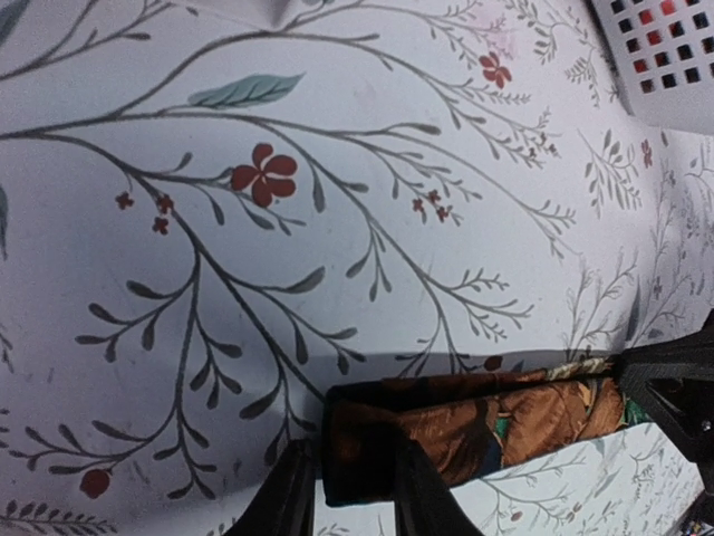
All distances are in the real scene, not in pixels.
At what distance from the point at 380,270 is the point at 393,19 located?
77 millimetres

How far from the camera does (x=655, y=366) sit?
135mm

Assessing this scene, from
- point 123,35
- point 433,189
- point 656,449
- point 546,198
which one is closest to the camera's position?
point 123,35

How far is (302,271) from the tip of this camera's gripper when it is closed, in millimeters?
51

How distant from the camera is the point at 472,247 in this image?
115mm

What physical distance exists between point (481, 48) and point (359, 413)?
12.3 cm

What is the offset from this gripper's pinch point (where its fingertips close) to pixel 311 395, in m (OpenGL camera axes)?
(-0.011, 0.017, -0.003)

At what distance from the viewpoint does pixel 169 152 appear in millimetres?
80

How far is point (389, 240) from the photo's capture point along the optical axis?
0.339 ft

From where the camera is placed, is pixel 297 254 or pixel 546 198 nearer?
pixel 297 254

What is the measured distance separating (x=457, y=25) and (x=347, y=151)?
0.216ft

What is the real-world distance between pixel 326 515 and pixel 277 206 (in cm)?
9.3

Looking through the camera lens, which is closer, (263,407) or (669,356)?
(263,407)

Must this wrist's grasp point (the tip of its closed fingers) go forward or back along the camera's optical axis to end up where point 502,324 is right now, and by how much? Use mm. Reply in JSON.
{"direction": "forward", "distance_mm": 28}

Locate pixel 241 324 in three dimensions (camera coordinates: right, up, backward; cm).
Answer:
(-2.7, -1.5, -8.9)

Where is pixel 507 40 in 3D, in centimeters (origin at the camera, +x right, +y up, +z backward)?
(5.8, 8.4, -12.0)

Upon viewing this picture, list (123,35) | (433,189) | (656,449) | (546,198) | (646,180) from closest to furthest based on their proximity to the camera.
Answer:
(123,35) → (433,189) → (546,198) → (646,180) → (656,449)

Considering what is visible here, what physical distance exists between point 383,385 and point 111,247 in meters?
0.080

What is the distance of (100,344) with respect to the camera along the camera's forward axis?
0.075m

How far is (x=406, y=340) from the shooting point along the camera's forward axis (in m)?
0.107

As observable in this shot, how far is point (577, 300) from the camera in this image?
0.140 metres

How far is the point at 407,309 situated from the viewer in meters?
0.107

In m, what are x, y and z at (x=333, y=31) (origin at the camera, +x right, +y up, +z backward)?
(-0.006, 0.065, -0.093)

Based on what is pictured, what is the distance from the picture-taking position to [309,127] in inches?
3.65

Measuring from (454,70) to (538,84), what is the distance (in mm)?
44

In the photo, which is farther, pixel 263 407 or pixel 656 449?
pixel 656 449

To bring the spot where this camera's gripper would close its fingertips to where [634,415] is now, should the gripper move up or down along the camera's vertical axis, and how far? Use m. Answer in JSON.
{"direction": "down", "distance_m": 0.030}
